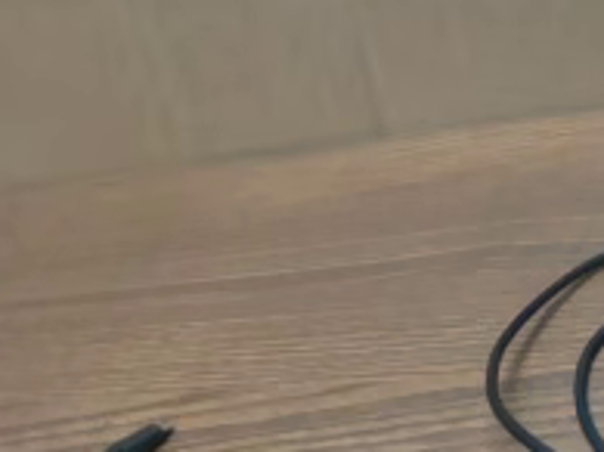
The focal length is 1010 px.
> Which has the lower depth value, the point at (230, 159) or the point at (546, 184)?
point at (546, 184)
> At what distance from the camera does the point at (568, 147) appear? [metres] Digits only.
0.573
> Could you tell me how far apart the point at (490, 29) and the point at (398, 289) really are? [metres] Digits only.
0.205
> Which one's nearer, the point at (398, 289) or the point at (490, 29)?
point at (398, 289)
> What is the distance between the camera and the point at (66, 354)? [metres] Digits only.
0.520
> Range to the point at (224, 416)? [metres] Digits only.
0.438
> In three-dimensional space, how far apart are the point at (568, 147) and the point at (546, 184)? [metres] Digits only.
0.044
